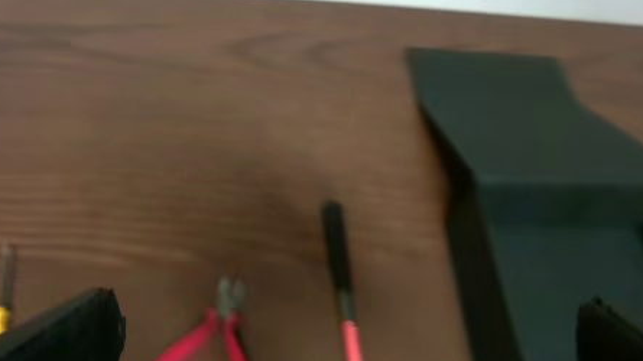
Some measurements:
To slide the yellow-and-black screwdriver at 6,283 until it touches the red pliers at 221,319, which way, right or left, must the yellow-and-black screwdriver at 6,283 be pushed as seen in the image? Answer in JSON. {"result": "right"}
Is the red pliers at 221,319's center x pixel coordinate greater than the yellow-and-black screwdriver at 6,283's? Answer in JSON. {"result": "yes"}
